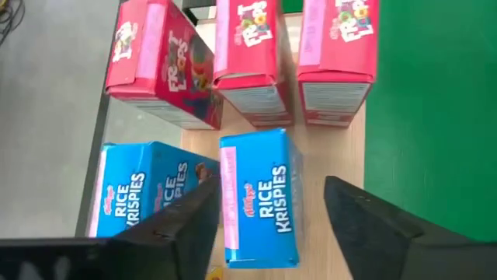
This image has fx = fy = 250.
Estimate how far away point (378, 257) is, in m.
0.069
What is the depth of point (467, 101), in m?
0.351
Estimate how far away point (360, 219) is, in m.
0.077
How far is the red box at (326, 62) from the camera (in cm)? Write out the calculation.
Real size ≈ 4.1 cm
Edges: (299, 61), (376, 64)
Size in pixels = √((376 − 299)² + (64 − 61)²) = 77 px
Depth = focal length × real size ÷ size in pixels = 250 × 4.1 ÷ 77 = 13.3 cm
